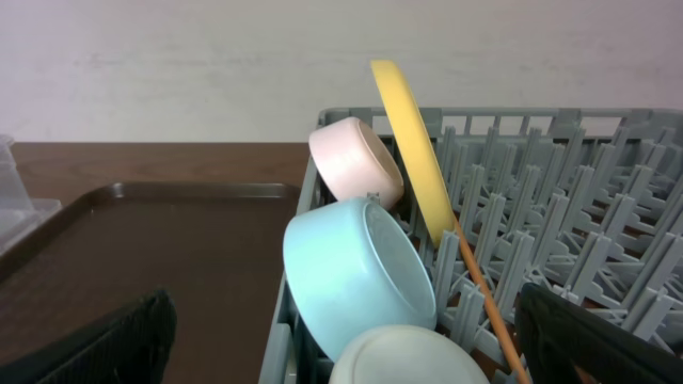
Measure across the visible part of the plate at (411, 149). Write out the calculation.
True size ≈ 2.3 cm
Edge pixels: (402, 155), (431, 144)
Size in pixels = sqrt((431 - 402)^2 + (155 - 144)^2) = 31 px
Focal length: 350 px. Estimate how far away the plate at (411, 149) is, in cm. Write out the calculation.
Distance from the camera = focal length * true size / size in pixels = 350 * 2.3 / 31 = 26.0 cm
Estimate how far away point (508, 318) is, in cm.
27.9
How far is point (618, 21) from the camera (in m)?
0.514
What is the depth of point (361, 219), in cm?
20.7
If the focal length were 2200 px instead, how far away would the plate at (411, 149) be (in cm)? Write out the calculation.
Distance from the camera = focal length * true size / size in pixels = 2200 * 2.3 / 31 = 163.2 cm
